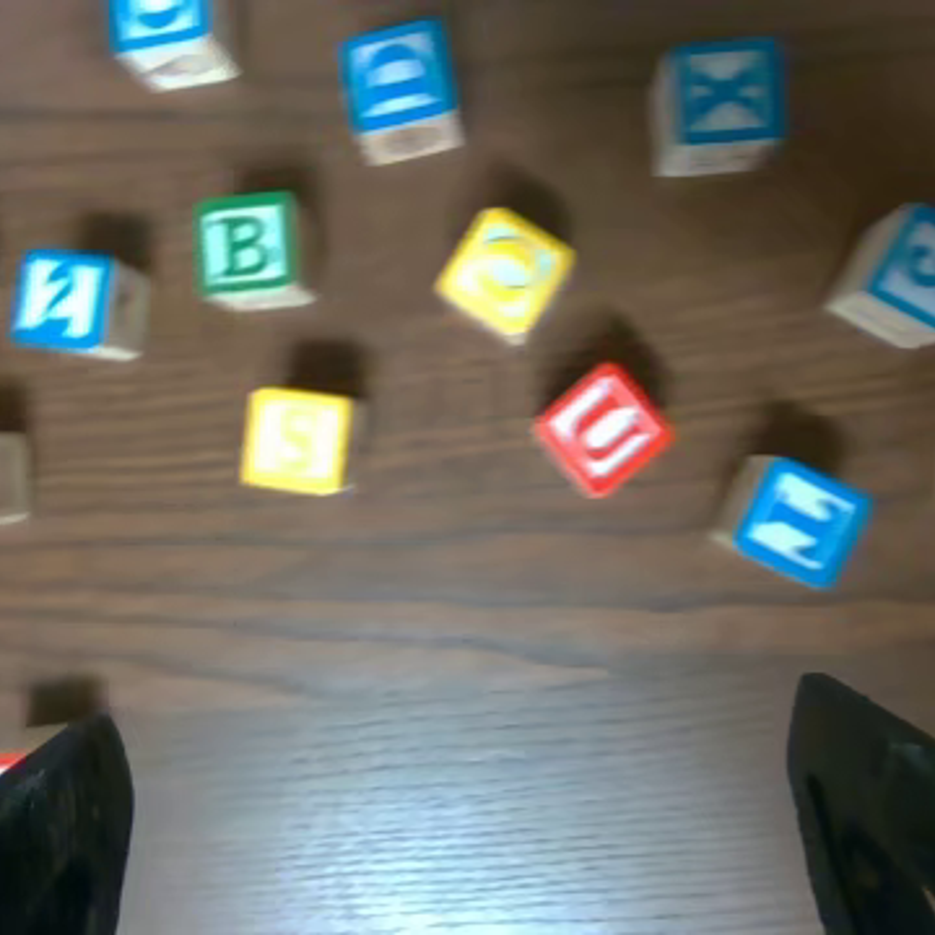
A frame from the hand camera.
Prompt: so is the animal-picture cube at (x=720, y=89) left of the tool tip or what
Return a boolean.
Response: False

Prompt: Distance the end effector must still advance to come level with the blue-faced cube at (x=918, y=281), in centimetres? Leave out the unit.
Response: 17.0

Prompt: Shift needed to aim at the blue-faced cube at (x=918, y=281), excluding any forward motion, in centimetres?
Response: right by 13.9; up by 1.9

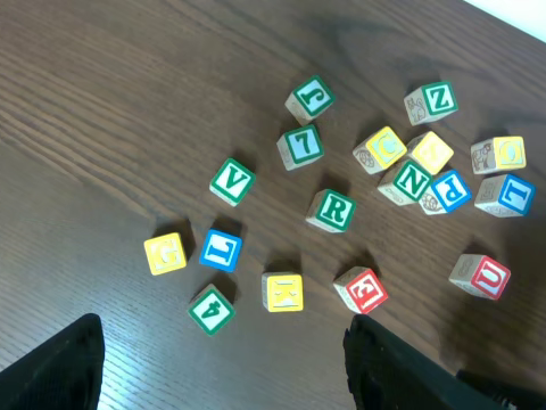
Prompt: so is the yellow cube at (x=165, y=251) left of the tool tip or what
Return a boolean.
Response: True

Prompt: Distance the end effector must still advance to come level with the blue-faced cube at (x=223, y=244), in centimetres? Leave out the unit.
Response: 19.9

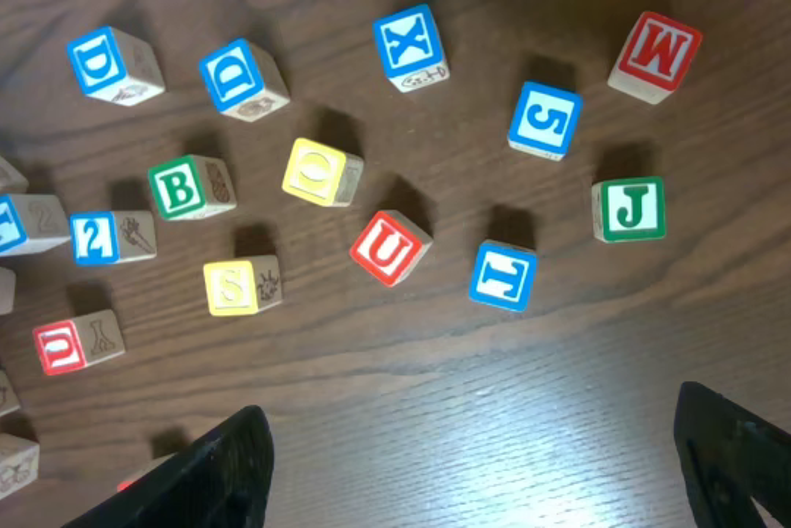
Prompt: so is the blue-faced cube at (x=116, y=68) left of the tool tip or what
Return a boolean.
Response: True

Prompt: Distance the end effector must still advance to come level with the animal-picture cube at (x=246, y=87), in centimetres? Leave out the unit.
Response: 19.5

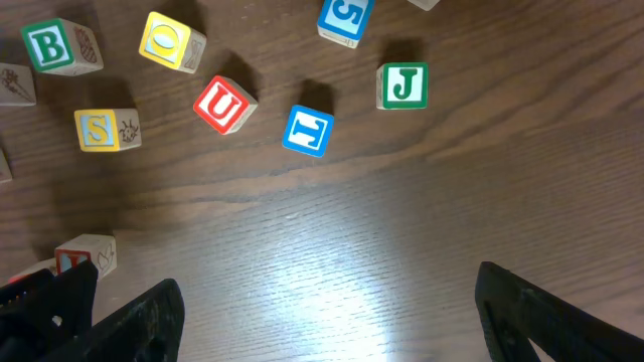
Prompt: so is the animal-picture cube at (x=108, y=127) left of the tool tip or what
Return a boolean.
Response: True

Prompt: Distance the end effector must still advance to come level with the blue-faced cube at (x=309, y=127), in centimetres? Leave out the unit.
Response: 15.0

